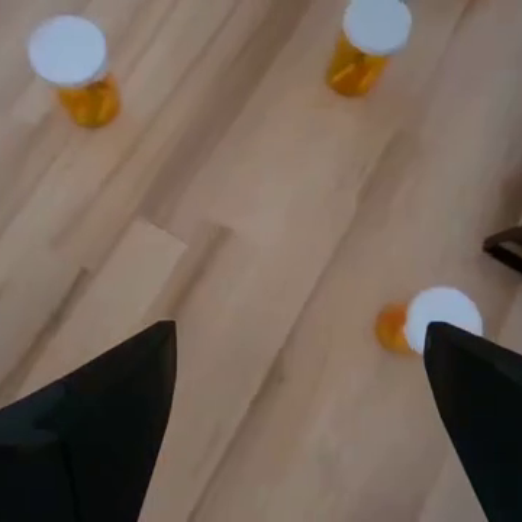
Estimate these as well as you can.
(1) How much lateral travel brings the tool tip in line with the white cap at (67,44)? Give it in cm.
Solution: 13.0 cm left.
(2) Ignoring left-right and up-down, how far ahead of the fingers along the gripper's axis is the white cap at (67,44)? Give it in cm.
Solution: 21.3 cm.
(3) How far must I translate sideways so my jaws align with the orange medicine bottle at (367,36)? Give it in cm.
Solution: 5.6 cm right.
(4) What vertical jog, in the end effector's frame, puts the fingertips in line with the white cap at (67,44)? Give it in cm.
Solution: 8.5 cm up.
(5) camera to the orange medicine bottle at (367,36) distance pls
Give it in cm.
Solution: 30.8 cm.
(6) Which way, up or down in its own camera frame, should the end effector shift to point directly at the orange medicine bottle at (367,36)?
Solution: Up.
